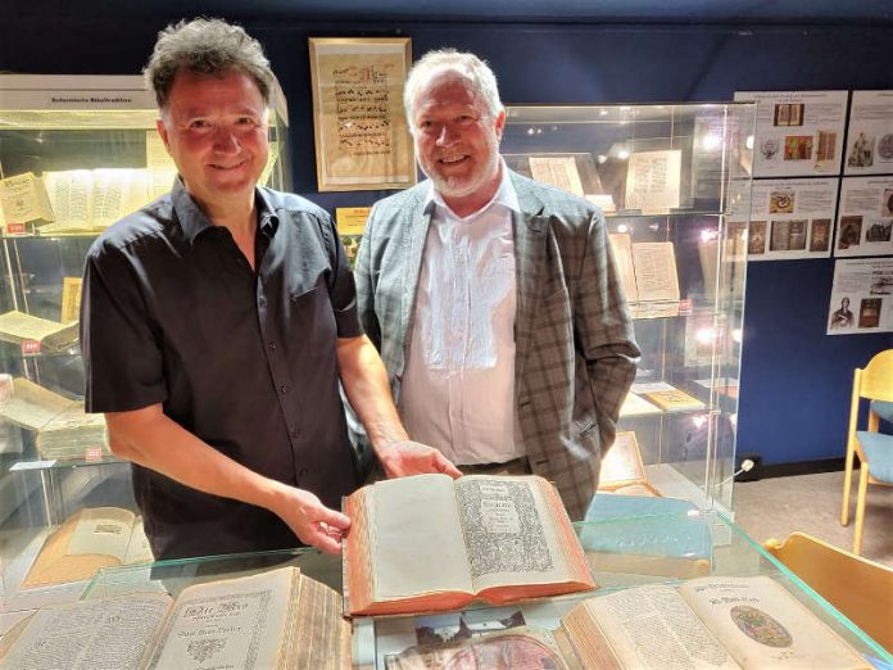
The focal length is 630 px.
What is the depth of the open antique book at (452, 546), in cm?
97.9
